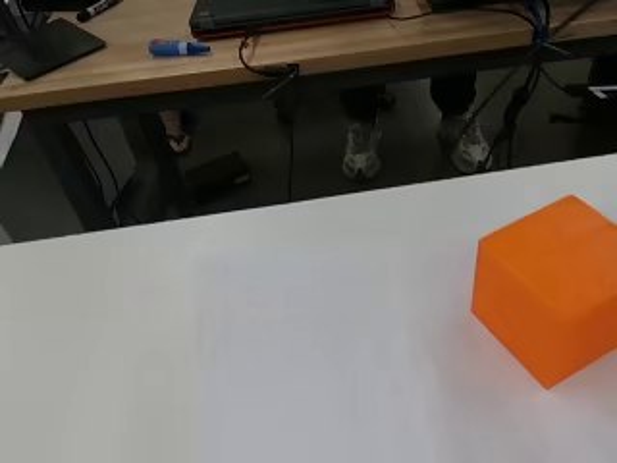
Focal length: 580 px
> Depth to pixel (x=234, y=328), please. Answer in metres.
It's roughly 0.451m from the lens.
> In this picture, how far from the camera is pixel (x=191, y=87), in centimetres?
Close to 100.9cm.
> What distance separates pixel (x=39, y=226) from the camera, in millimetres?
1516mm or so.
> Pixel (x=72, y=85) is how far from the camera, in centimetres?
The camera is 101.3cm from pixel (x=72, y=85).
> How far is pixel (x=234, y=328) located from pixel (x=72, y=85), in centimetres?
Looks like 73.8cm.
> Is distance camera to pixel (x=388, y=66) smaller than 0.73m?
no
